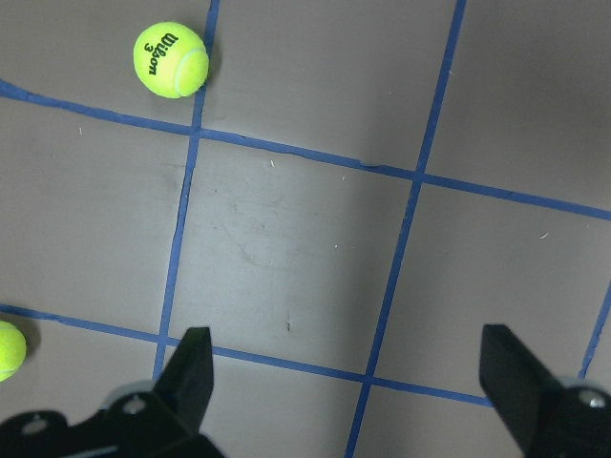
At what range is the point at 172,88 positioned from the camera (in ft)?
1.328

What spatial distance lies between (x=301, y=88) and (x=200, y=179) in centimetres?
14.2

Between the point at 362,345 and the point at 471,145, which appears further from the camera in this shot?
the point at 362,345

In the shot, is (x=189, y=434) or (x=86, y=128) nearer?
(x=189, y=434)

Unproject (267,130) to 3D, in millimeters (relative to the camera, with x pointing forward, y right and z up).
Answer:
(462, -47, 101)

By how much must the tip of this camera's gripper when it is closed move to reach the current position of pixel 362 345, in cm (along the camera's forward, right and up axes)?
(34.5, 4.4, -9.5)

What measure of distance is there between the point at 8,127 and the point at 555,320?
624 mm

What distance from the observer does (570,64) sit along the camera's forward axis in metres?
0.449

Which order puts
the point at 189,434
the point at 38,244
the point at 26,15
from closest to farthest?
1. the point at 189,434
2. the point at 26,15
3. the point at 38,244

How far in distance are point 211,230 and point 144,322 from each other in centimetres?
13.2

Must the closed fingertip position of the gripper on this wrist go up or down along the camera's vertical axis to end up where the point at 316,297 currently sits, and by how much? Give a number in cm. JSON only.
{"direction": "down", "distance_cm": 3.8}

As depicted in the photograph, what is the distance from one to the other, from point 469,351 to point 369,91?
0.308 m

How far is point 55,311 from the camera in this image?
1.636 ft

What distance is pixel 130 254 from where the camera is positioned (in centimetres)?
48.6

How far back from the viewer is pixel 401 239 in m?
0.482

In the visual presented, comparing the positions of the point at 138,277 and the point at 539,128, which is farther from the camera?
the point at 138,277

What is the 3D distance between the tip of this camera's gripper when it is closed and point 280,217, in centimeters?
32.6

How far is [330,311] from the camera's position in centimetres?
49.7

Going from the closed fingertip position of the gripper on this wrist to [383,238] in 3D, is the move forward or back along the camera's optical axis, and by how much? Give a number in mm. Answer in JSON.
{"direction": "forward", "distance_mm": 322}

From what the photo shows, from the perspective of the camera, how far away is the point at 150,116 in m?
0.460

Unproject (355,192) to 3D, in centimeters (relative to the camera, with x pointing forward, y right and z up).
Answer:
(47.3, 4.5, 3.7)

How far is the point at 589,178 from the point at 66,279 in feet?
1.885

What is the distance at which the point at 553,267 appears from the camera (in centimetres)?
48.7

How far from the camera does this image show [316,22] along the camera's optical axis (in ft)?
1.455

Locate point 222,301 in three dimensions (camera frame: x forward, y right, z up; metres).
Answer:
(0.495, -0.100, -0.082)

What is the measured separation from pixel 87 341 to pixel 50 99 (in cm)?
26.5

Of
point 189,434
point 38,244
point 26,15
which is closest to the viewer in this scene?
point 189,434
